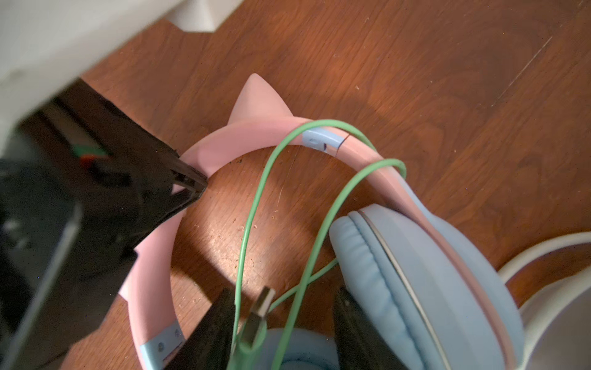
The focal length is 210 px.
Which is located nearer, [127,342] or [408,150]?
[408,150]

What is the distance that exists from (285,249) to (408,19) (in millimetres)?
173

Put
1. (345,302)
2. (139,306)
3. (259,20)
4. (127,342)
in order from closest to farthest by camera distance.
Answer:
(345,302)
(139,306)
(259,20)
(127,342)

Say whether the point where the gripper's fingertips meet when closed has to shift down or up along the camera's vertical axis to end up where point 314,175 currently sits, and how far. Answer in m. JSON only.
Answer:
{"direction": "up", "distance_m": 0.053}

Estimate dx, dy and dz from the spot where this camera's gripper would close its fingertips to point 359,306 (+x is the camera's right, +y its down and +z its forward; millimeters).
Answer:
(30, -5, -15)

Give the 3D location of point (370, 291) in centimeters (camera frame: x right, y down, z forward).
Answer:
(3.3, 4.0, 7.9)

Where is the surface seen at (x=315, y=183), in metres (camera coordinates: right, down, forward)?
(0.023, 0.002, 0.152)

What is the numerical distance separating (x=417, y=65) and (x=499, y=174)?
0.089 m

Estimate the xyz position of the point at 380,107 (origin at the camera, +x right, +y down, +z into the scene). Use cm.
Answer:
(6.8, -4.8, 14.5)

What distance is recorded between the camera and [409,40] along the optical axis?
5.53 inches

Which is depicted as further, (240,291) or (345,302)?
(240,291)

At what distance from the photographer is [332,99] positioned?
147 mm

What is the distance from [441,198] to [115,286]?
183 mm

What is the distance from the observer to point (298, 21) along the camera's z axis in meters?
0.145

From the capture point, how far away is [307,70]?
0.147 metres

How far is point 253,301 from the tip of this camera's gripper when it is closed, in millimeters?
80

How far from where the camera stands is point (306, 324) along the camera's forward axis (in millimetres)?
159

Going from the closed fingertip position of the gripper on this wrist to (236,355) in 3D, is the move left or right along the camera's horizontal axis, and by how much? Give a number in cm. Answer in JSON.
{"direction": "left", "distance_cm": 1.7}

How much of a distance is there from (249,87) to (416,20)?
121 mm

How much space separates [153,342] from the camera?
0.405ft

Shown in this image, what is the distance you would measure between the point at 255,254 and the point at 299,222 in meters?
0.042

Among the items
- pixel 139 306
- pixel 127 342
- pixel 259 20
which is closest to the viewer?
pixel 139 306

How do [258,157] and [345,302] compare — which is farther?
[258,157]

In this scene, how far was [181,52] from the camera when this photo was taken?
0.153 meters

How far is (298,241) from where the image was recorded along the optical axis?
0.156 metres

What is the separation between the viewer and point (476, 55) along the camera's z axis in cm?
13.8

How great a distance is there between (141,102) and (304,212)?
146 mm
